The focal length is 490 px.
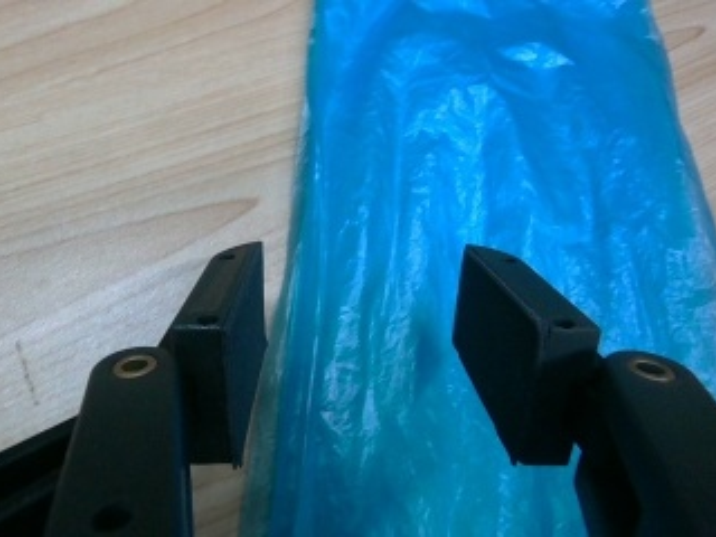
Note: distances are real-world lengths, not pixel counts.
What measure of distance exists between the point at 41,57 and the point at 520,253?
14.3 cm

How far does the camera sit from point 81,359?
0.338 ft

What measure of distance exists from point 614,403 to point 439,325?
5.8cm

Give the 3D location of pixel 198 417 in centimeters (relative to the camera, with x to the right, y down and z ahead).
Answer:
(-2.4, 2.3, 7.2)

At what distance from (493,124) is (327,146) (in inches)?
2.01

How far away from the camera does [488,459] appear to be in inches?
4.44

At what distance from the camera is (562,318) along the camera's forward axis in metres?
0.074

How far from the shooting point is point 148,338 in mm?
107

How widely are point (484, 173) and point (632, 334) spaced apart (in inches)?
2.25

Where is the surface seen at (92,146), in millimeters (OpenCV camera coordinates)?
(-69, -32, 121)

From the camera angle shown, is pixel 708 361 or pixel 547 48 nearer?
pixel 708 361

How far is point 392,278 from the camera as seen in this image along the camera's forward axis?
0.406ft

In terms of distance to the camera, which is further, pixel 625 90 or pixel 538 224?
pixel 625 90

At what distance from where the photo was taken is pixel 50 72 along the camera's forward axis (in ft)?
0.416

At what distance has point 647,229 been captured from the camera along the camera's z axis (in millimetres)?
145

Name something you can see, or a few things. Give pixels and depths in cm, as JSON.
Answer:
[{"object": "bag", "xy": [504, 224], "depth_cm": 13.6}]

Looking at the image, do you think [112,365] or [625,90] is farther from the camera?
[625,90]

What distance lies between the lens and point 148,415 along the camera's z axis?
0.057 metres
